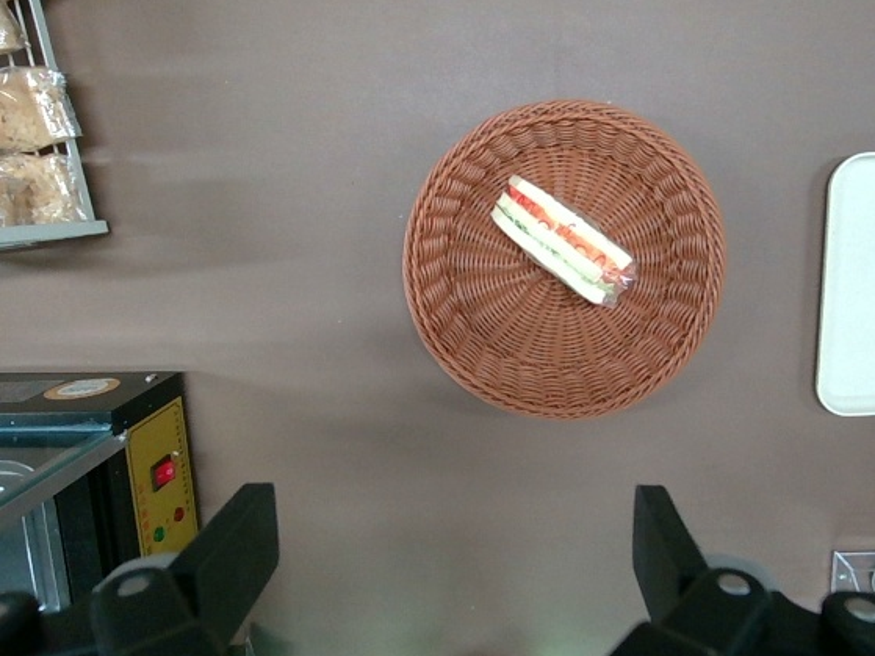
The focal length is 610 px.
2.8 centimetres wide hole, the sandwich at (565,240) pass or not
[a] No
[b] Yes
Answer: [a]
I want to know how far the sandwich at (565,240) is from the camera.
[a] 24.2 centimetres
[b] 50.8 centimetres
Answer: [b]
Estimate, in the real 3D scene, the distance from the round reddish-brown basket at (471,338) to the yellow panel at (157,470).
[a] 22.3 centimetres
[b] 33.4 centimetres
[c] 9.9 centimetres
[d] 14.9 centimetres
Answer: [b]
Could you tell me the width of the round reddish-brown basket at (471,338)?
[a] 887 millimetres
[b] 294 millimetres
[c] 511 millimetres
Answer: [b]
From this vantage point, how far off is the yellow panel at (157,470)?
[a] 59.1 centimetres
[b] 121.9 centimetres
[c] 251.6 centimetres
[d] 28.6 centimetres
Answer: [a]
